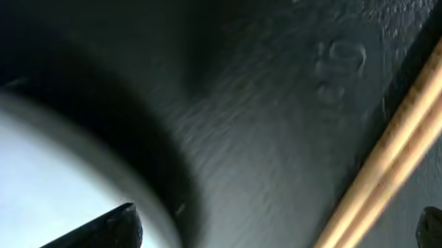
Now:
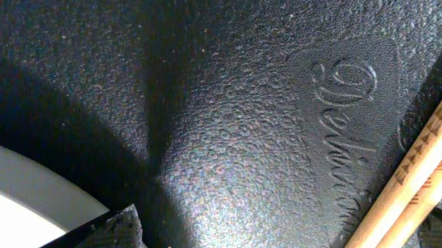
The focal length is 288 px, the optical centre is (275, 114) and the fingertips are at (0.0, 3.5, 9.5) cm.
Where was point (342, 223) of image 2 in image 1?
[334, 187]
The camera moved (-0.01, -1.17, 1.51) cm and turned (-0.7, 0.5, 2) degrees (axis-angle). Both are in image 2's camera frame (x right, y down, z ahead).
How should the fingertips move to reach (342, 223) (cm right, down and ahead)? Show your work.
In image 1: (334, 187)
Lens distortion: small
Corrected for the turn = (334, 187) rotated by (0.7, -0.5, -2) degrees = (334, 181)
Disparity in y = 181 - 223 = -42 px
Pixels from centre = 181 - 114 = 67 px
Depth = (focal length × move down - pixels from centre × move ahead) / disparity = (288 × (-1.17) - 67 × 1.51) / (-42) = (-336.96 - 101.17) / (-42) = -438.13 / (-42) = 10.4 cm
Right of the camera = (x - centre x) × depth / focal length = (342 - 275) × 10.4 / 288 = 2.4 cm
Down from the camera = (y - centre y) × depth / focal length = (223 - 114) × 10.4 / 288 = 3.9 cm
From the fingertips = (right, down, depth) - fingertips = (2.4, 3.9, 10.4) - (0.0, 3.5, 9.5) = (2.4, 0.4, 0.9) cm
Between the fingers? maybe
